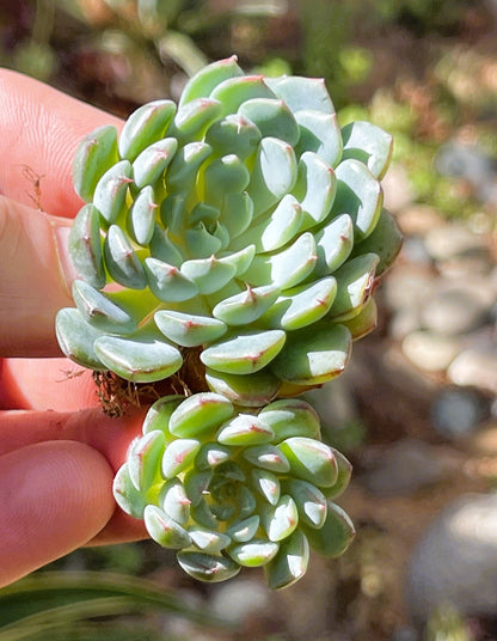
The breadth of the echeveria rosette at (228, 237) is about 61 millimeters.
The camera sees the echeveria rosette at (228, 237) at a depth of 215 millimeters.
